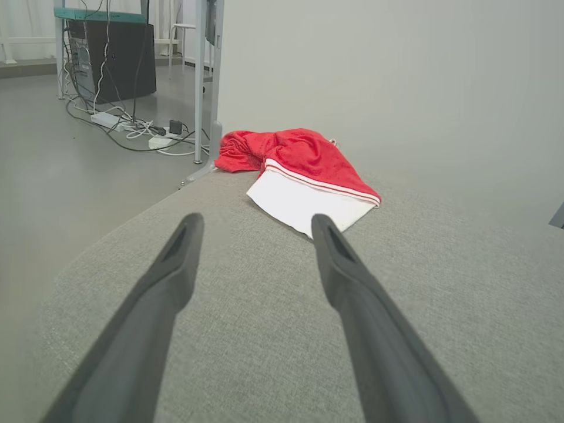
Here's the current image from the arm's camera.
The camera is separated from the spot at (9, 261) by 69 cm.
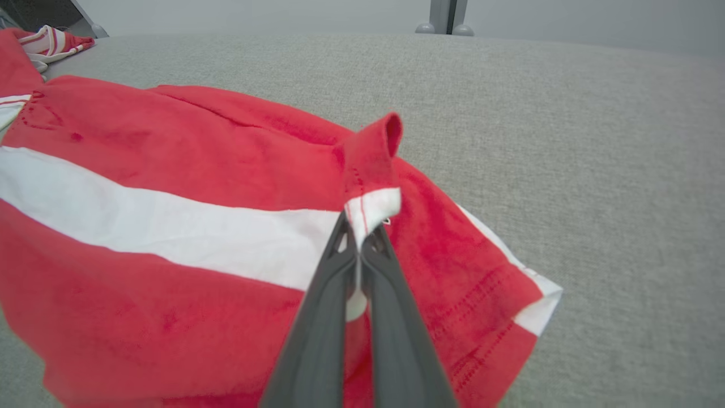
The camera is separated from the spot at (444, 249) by 13 cm.
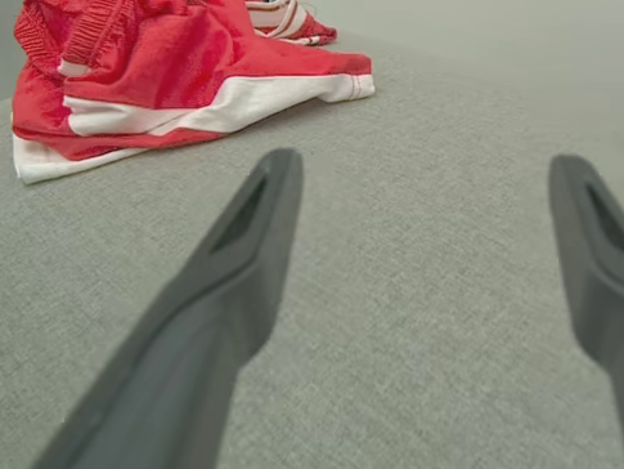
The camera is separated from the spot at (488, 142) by 35 cm.
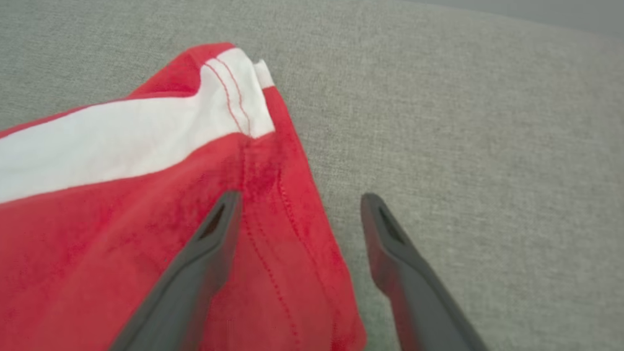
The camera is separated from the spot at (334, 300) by 11 cm.
